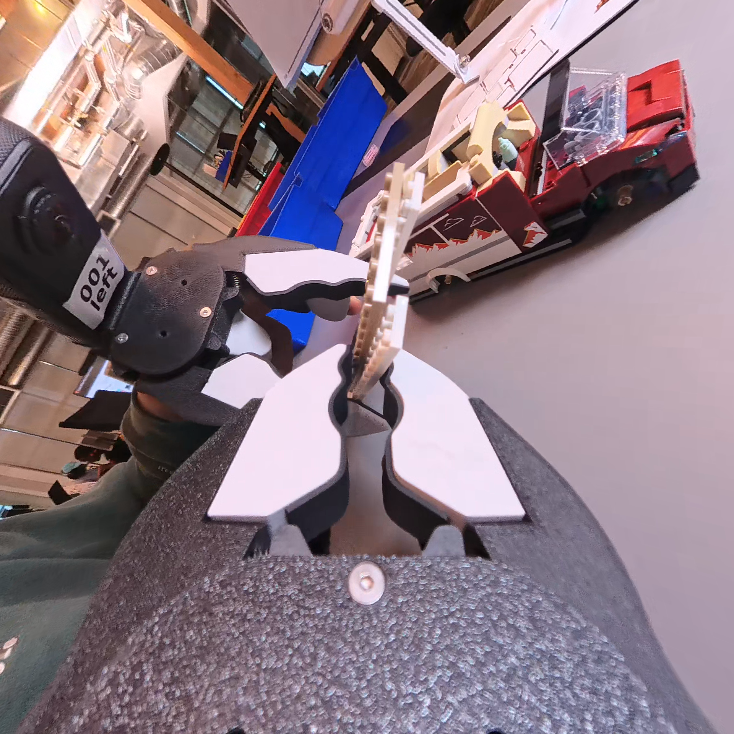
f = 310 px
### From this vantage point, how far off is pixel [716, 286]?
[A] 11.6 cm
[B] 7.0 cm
A

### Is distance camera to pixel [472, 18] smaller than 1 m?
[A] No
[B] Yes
A

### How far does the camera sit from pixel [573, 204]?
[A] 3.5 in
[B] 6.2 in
B

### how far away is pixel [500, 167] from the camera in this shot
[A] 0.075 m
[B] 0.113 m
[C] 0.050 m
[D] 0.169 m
D

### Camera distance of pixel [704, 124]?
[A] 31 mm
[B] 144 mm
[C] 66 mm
B

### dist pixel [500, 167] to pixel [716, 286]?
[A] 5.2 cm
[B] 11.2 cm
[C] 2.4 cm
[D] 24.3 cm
B

